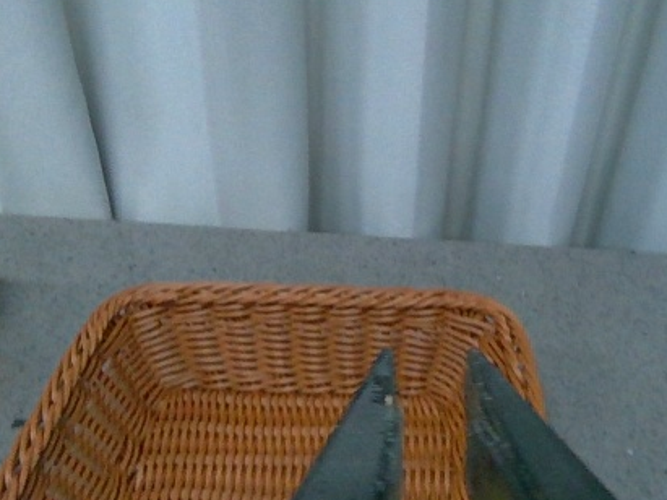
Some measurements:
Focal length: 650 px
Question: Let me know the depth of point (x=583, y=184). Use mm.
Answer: ~530 mm

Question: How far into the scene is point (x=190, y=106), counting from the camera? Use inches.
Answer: ~19.6 in

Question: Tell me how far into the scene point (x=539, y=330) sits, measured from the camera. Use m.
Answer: ~0.457 m

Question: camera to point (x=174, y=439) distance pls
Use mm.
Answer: ~365 mm

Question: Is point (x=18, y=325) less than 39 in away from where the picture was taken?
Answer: yes

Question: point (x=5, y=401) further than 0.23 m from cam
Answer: yes

